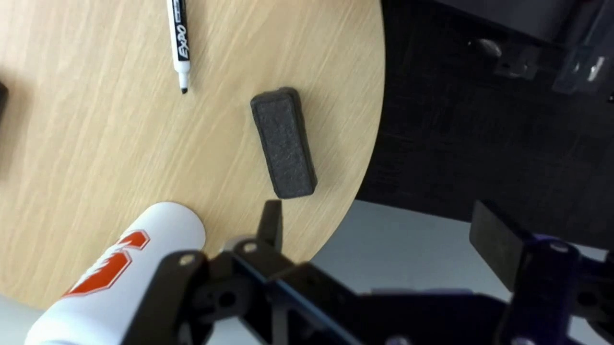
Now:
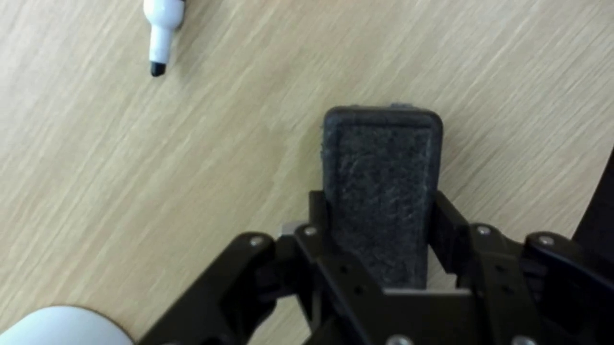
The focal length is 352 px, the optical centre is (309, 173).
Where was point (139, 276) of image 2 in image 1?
[193, 182]
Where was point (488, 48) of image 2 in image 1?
[320, 59]
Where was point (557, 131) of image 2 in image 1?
[358, 89]
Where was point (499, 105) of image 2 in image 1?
[331, 82]
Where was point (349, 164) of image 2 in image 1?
[263, 118]
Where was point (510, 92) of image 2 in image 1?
[334, 76]
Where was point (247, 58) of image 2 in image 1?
[220, 78]
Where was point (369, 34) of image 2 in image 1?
[269, 60]
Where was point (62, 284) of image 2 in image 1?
[159, 192]
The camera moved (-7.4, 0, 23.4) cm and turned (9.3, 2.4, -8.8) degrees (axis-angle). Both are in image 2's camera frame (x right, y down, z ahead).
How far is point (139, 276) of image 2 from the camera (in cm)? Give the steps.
In image 1: (193, 182)
Lens distortion: small
With the camera's turn undone = (193, 182) rotated by (-9.3, -2.4, 8.8) degrees = (170, 221)
Shift in y = 221 - 276 = -55 px
Pixels from centre = 221 - 173 = 48 px
Depth = (focal length * move down - pixels from centre * move ahead) / shift = (352 * 0 - 48 * 23.4) / (-55) = (0 - 1123.2) / (-55) = -1123.2 / (-55) = 20.4 cm
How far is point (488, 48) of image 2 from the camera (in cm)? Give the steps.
In image 1: (320, 59)
Lens distortion: small
With the camera's turn undone = (320, 59) rotated by (-9.3, -2.4, 8.8) degrees = (318, 121)
Shift in x = 318 - 488 = -170 px
Pixels from centre = 318 - 309 = 9 px
Depth = (focal length * move right - pixels from centre * move ahead) / shift = (352 * (-7.4) - 9 * 23.4) / (-170) = (-2604.8 - 210.6) / (-170) = -2815.4 / (-170) = 16.6 cm
